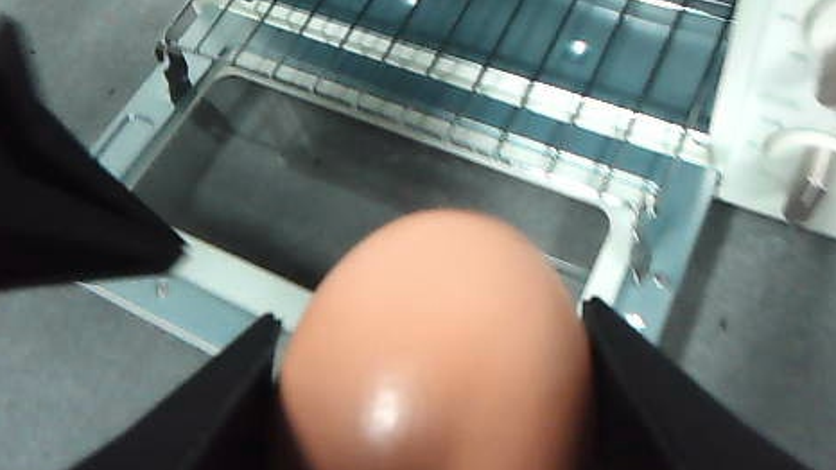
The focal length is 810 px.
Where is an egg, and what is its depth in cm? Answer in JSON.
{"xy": [435, 436], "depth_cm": 8.5}
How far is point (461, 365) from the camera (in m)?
0.089
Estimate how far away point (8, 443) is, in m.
0.375
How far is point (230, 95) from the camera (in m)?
0.466
